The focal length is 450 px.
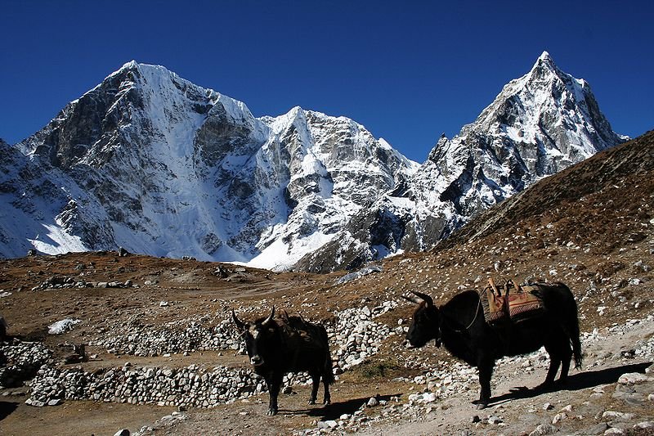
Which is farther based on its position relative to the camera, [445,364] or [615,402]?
[445,364]

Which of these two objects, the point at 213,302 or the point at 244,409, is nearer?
the point at 244,409

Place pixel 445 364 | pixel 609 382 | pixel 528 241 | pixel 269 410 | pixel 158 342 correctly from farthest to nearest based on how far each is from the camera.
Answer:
1. pixel 158 342
2. pixel 528 241
3. pixel 445 364
4. pixel 269 410
5. pixel 609 382

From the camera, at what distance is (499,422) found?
8.16m

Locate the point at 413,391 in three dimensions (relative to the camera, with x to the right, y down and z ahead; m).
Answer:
(2.64, 5.31, 13.69)

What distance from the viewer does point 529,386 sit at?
10648 mm

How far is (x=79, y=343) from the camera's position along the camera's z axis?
1243 inches

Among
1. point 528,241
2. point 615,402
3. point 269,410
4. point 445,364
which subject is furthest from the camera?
point 528,241

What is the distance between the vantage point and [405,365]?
17.0 meters

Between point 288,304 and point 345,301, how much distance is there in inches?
304

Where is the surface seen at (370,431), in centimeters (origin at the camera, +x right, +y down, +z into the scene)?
(98, 477, 999)

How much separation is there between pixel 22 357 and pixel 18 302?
22.3m

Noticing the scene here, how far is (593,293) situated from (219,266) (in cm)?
5925

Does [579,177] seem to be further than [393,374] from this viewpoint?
Yes

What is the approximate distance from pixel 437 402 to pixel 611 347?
4983mm

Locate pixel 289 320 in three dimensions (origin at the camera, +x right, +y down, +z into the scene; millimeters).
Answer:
(-1197, 3290, 14375)

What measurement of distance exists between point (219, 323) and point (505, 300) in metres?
21.9

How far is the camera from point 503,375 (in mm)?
12820

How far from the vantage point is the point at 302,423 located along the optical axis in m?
12.0

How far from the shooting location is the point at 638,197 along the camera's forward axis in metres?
22.1

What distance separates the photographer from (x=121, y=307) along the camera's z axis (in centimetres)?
4100

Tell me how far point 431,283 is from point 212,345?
13047mm

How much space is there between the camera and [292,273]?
260 feet
